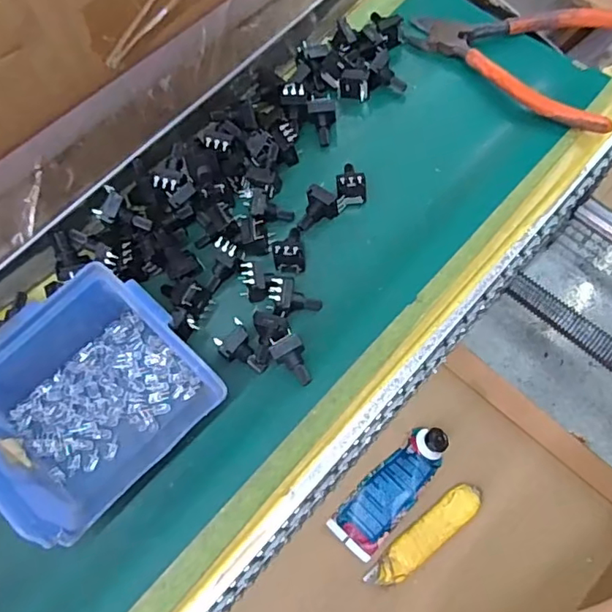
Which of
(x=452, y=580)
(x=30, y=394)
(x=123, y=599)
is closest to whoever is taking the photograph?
(x=123, y=599)

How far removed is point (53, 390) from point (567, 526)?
33.4 centimetres

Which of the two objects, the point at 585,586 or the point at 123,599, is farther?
the point at 585,586

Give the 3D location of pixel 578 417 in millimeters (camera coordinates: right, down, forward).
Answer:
(202, 82, 376)

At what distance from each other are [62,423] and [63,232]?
10.5 centimetres

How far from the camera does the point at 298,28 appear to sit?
1.202ft

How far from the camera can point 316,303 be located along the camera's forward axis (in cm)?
30.6

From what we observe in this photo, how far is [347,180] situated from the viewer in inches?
12.59

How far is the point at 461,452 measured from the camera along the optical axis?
36.8 cm

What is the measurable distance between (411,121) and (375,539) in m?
0.28

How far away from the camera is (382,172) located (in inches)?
13.52

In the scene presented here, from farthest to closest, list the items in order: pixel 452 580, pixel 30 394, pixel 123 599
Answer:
pixel 452 580 > pixel 30 394 > pixel 123 599

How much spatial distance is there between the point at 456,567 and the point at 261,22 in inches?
16.29

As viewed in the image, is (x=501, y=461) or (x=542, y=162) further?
(x=501, y=461)

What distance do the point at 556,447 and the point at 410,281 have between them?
0.550 feet

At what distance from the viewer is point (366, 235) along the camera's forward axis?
1.064 feet

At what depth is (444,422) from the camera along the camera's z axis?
1.236ft

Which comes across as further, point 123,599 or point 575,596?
point 575,596

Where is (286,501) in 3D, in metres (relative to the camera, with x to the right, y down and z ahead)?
(-0.008, 0.100, 0.272)

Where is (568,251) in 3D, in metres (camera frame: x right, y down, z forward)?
(0.218, -0.044, 0.429)

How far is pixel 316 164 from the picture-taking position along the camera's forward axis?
13.80 inches

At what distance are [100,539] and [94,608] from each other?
1.24 inches

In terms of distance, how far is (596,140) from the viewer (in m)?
0.33
